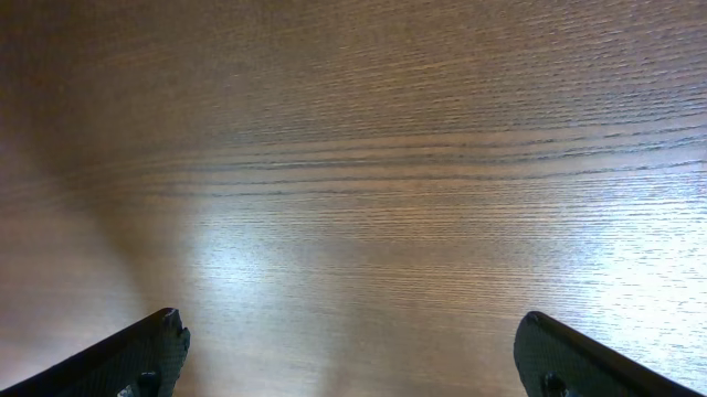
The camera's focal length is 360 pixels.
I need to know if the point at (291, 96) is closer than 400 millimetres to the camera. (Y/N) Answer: Y.
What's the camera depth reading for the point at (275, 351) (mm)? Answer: 342 millimetres.
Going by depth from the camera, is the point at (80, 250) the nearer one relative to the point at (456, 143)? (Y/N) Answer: N.
